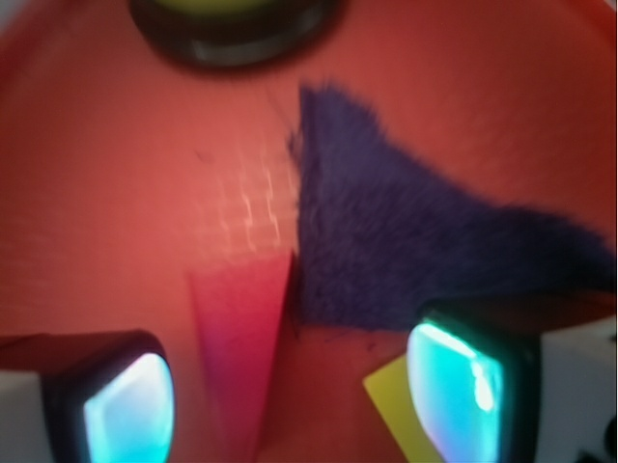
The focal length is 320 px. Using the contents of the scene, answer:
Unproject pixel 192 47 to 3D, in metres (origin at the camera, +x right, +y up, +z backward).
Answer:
(-0.036, 0.068, -0.111)

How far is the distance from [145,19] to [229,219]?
0.265 ft

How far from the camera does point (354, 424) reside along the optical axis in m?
0.098

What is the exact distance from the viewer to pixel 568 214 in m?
0.104

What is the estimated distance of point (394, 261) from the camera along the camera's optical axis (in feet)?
0.306

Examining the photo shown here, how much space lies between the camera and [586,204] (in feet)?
0.341

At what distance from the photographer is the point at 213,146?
0.114 m

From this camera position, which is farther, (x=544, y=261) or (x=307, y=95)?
(x=307, y=95)

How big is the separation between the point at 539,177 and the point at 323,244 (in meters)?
0.082

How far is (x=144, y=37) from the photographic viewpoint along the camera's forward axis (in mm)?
121

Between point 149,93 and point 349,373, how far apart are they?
0.125m

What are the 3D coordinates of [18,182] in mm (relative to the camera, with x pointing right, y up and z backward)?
(-108, 21, -117)

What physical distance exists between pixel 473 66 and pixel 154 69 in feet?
0.401

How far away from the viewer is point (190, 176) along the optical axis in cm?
11.3

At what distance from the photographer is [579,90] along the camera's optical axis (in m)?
0.111

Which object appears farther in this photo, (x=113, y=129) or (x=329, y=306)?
(x=113, y=129)

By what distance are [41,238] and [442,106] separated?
6.13 inches

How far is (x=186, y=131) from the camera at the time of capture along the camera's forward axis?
116 mm

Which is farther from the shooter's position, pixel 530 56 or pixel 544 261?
pixel 530 56

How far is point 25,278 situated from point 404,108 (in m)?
0.152

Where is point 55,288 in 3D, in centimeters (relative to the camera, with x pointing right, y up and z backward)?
(-8.6, -1.9, -10.9)
